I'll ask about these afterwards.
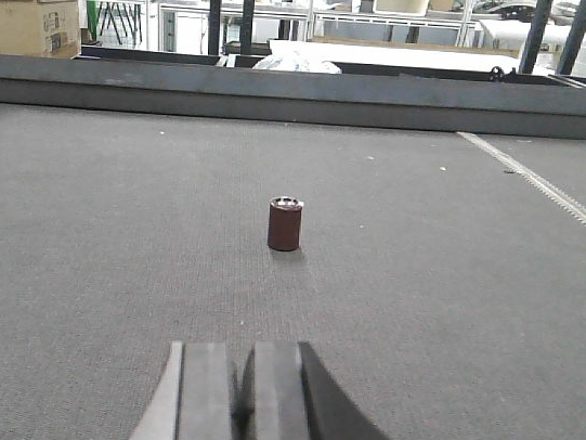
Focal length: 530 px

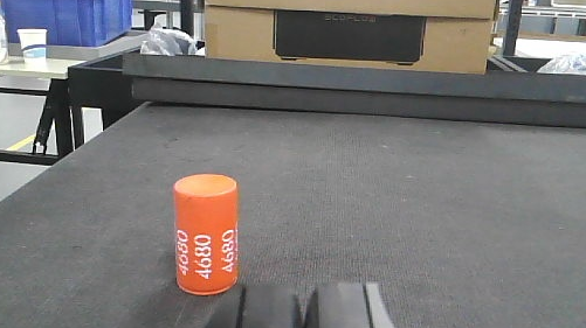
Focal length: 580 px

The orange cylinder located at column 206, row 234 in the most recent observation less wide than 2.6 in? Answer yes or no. Yes
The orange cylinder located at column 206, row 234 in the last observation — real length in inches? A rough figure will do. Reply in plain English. I'd say 3 in.
